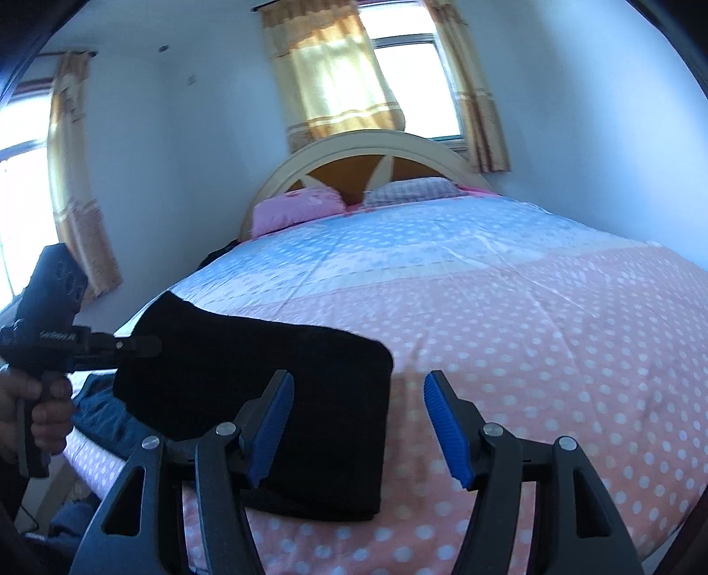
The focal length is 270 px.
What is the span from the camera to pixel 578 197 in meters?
1.366

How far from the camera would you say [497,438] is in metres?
0.069

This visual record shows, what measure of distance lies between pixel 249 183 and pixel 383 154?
1.086m

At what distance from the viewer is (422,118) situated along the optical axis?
5.390ft

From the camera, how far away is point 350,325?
354 millimetres

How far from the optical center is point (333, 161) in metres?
1.744

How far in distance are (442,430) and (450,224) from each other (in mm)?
777

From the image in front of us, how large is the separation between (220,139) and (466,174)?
1972mm

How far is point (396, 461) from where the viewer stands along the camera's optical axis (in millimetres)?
164

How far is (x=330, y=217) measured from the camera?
141.3cm

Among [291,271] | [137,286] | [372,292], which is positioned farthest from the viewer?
[137,286]

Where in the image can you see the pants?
(310, 398)

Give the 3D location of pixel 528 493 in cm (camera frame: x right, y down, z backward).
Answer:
(10.7, 11.8, -11.3)

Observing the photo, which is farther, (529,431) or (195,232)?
(195,232)

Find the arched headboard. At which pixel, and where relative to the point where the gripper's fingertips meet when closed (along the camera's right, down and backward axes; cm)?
[376,151], offset (13.5, -110.2, -154.3)

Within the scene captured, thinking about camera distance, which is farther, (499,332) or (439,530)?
(499,332)

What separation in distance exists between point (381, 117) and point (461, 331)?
75.23 inches

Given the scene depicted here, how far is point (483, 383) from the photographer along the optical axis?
7.83 inches

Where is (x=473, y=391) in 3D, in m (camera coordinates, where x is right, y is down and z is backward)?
(0.093, 0.070, -0.194)
